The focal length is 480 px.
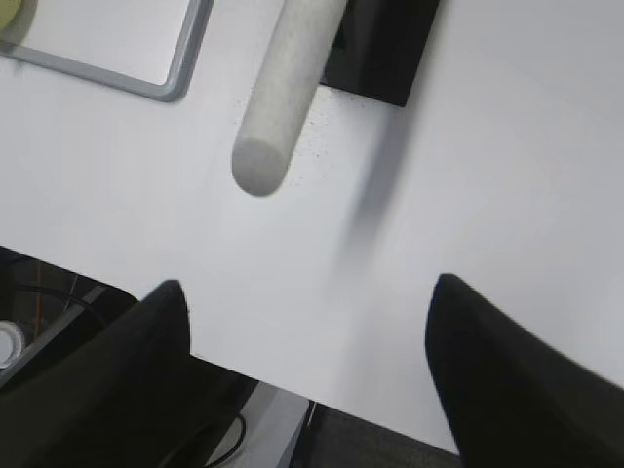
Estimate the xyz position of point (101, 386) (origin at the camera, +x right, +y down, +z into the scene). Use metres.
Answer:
(-0.033, 0.027, 0.075)

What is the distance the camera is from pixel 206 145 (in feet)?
0.989

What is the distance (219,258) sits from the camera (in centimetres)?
30.1

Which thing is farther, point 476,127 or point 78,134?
point 78,134

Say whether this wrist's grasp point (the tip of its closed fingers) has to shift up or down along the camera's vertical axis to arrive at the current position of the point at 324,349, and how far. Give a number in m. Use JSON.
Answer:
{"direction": "down", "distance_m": 0.057}

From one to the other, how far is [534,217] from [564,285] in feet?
0.138

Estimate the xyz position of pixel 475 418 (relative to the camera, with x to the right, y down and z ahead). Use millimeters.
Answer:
(31, 40, 94)

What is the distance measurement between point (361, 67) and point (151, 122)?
13.6 cm

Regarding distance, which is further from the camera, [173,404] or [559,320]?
[559,320]

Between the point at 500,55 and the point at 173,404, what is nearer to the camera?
the point at 173,404

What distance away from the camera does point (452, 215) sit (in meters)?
0.286

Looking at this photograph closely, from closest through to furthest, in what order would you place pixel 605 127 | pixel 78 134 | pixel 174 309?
pixel 174 309, pixel 605 127, pixel 78 134

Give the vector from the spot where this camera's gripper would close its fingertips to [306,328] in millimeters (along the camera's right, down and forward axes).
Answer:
(-3, 44, 174)

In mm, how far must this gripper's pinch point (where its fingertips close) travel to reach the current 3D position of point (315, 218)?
175

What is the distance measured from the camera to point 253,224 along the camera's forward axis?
0.981ft

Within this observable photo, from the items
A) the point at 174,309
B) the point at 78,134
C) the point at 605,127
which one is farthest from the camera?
the point at 78,134

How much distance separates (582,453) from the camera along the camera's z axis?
0.058 m

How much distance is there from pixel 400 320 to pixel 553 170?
12.5 centimetres

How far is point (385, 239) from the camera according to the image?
0.290 meters

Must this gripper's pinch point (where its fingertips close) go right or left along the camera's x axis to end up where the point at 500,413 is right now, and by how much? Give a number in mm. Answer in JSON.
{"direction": "right", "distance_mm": 33}

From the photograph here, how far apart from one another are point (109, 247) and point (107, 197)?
0.105 ft

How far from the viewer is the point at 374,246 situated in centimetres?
29.1

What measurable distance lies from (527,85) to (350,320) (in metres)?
0.173

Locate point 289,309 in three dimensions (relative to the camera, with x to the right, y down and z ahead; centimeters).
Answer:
(-1.5, 5.8, 29.7)

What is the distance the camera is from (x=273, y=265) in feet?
0.977

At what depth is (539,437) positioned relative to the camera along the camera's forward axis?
6.9 cm

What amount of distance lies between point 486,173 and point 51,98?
27.7 cm
